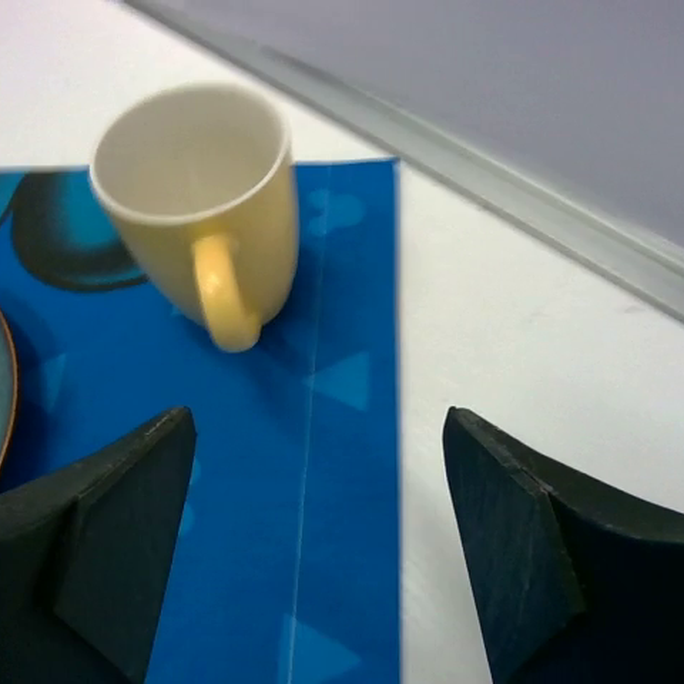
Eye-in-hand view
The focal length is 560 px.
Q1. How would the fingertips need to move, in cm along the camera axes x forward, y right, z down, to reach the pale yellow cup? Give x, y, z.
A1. (10.8, -5.6, -9.3)

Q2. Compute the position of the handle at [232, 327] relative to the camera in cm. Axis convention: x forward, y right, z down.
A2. (20.8, -3.1, -0.5)

